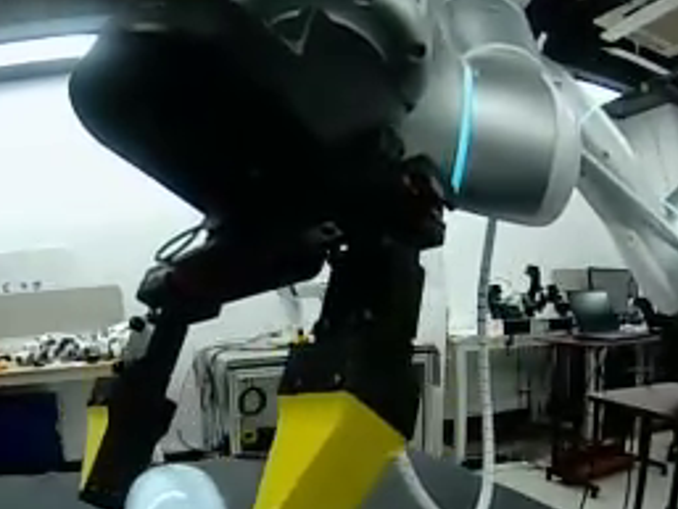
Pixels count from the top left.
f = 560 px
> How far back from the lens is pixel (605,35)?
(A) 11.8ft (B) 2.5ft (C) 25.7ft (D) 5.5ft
(A)
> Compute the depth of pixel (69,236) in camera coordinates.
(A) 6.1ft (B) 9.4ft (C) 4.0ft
(B)
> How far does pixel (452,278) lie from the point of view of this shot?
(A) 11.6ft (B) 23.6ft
(A)
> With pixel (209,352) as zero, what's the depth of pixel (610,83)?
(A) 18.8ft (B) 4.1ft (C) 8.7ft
(B)
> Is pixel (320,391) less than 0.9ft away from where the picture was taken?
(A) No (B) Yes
(B)
